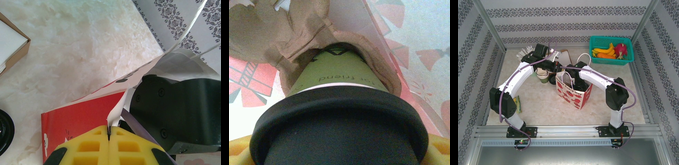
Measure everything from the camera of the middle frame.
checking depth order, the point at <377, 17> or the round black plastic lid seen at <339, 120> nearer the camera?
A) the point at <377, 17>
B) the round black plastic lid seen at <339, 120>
B) the round black plastic lid seen at <339, 120>
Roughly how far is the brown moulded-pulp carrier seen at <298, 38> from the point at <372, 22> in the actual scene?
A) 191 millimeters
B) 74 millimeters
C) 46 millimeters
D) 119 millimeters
B) 74 millimeters
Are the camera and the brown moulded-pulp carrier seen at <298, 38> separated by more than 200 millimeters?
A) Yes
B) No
B) No
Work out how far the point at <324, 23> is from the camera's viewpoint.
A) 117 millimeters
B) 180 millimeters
A) 117 millimeters
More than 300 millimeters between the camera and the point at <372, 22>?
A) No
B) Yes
A) No
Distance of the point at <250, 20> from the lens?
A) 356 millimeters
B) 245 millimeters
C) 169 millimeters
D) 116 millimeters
D) 116 millimeters
